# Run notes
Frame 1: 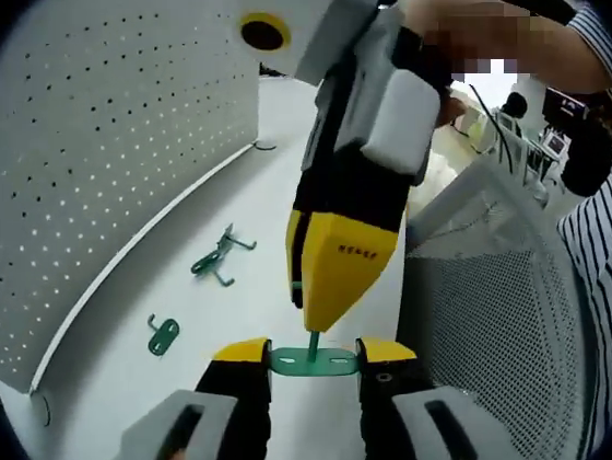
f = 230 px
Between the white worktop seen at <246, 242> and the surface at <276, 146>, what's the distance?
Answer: Around 31.2 centimeters.
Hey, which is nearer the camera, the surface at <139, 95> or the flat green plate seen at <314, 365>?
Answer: The flat green plate seen at <314, 365>.
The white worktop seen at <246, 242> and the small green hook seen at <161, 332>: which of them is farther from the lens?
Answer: The white worktop.
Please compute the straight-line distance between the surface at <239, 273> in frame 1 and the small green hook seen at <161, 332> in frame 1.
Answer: Around 11.8 centimeters.
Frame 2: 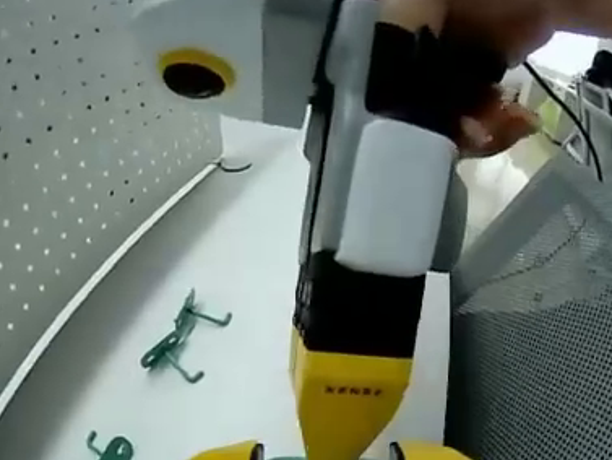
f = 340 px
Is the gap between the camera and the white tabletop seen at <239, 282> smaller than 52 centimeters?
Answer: Yep.
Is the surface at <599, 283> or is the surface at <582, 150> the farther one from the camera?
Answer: The surface at <582, 150>.
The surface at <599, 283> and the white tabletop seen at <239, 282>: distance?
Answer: Around 32.3 centimeters.
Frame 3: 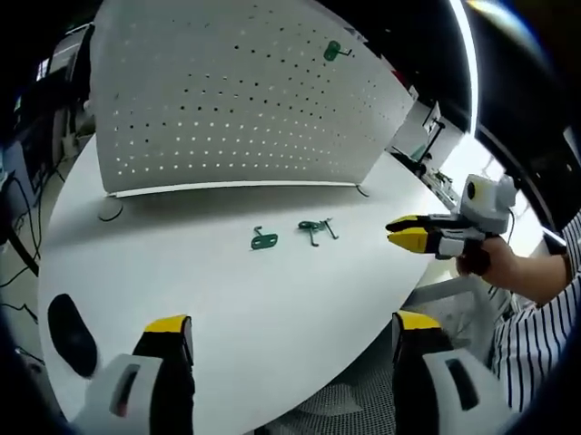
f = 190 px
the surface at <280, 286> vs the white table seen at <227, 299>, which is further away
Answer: The surface at <280, 286>.
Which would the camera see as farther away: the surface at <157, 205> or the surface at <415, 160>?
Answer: The surface at <415, 160>.
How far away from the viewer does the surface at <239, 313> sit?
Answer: Around 21.0 centimeters.
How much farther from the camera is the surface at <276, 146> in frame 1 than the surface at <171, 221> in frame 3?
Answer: 27.1 centimeters.
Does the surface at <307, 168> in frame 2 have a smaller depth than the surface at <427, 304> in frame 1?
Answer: Nope.
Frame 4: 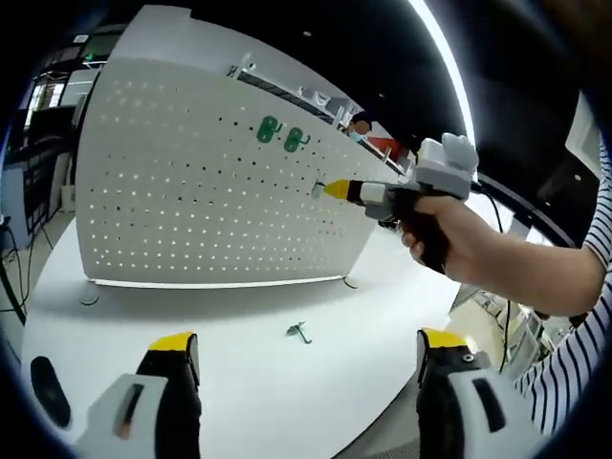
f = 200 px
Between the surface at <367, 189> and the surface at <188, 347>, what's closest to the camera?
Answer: The surface at <188, 347>.
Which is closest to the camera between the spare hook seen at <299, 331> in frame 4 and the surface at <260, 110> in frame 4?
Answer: The surface at <260, 110> in frame 4.
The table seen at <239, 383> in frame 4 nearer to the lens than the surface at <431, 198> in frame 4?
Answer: Nope.
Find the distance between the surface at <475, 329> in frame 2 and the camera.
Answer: Around 29.2 centimeters.
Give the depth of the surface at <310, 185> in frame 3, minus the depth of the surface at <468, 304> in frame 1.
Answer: 29.9 centimeters.
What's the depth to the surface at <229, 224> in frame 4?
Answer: Around 33.0 centimeters.
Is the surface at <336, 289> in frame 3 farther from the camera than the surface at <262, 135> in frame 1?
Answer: Nope.
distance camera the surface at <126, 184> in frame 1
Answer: Around 23.7 centimeters.
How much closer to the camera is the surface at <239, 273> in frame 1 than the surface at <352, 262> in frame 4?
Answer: 36.5 centimeters.
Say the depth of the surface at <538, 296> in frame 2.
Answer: Around 24.2 centimeters.
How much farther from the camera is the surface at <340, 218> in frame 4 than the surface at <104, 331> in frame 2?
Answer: 20.6 centimeters.
